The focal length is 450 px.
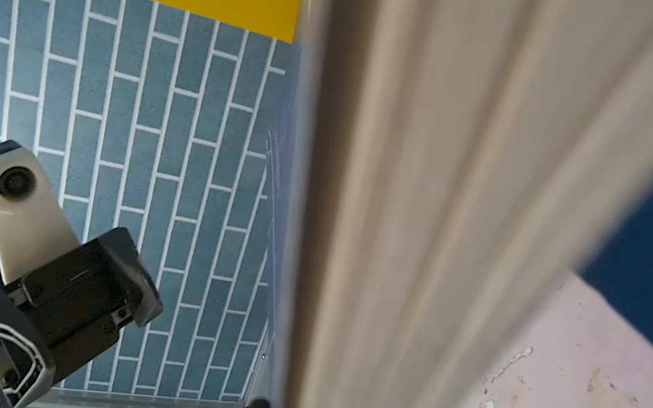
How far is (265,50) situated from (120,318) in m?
0.420

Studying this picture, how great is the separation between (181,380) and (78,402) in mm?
177

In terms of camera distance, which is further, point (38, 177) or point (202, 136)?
point (202, 136)

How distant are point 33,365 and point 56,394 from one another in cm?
66.6

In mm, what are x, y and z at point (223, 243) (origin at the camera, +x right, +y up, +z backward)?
(-170, -59, -732)

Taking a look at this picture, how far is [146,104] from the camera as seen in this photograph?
23.72 inches

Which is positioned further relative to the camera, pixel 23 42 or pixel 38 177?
pixel 23 42

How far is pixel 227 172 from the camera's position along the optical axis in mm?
679

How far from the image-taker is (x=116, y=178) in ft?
2.092

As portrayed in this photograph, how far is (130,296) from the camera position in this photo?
27.6 cm

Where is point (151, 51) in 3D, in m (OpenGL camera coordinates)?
(-0.236, 0.193, -0.574)

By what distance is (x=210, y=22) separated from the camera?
1.898ft

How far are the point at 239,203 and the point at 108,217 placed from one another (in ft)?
0.658

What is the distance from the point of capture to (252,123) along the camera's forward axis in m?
0.655

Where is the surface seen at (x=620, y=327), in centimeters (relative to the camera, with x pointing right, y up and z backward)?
(15.4, -5.9, -25.9)

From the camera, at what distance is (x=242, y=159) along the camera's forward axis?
0.676 metres

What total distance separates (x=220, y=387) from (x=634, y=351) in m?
0.755

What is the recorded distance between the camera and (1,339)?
0.241 m

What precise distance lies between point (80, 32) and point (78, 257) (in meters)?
0.384

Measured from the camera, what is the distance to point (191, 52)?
58.8 cm
